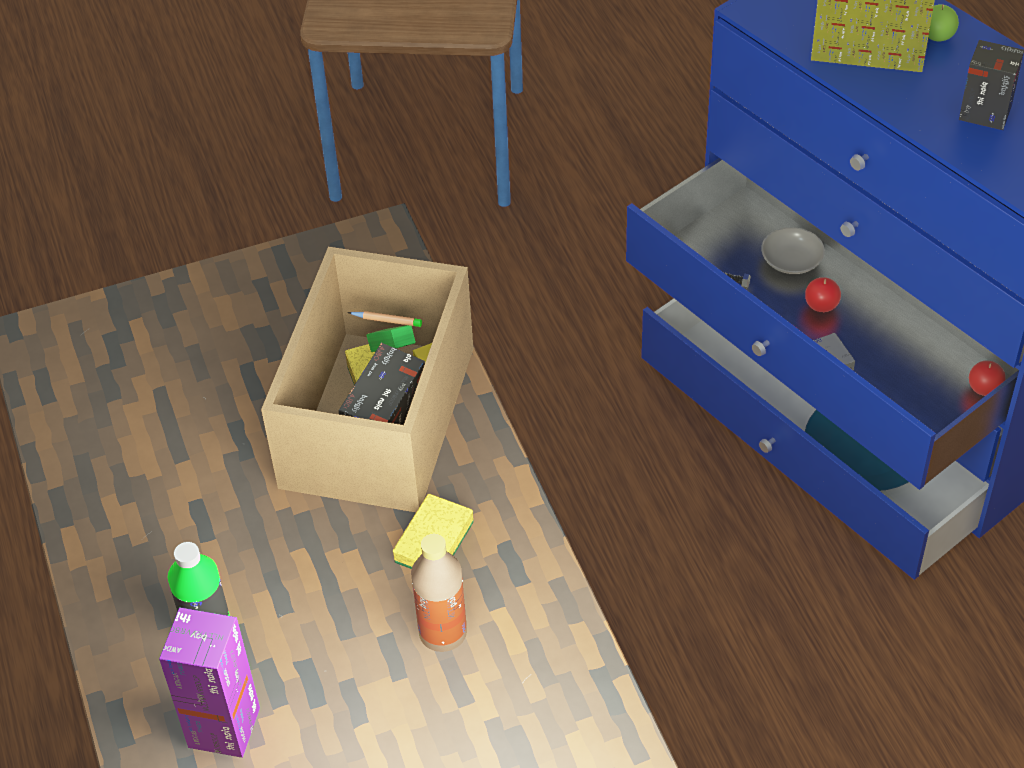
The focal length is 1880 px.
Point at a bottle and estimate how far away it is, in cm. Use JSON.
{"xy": [438, 596], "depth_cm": 229.3}
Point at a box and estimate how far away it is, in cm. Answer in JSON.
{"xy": [210, 682], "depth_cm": 217.1}
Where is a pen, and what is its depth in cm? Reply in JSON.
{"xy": [388, 318], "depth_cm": 260.2}
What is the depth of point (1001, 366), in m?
3.401
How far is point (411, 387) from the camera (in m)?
2.521
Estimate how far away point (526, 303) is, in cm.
400.1
